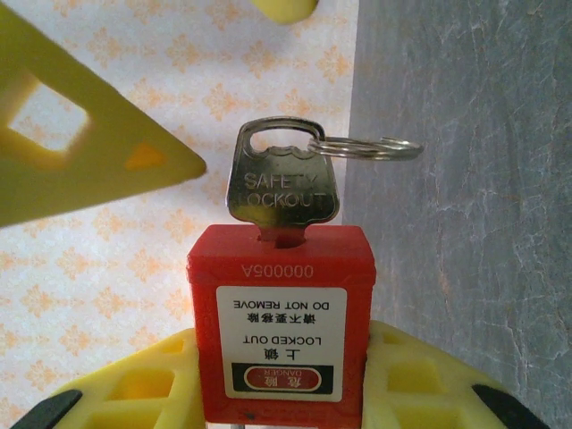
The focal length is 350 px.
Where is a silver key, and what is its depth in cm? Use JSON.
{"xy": [282, 191], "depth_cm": 7.5}
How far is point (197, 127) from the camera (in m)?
0.59
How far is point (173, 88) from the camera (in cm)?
57.4
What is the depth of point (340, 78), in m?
0.59
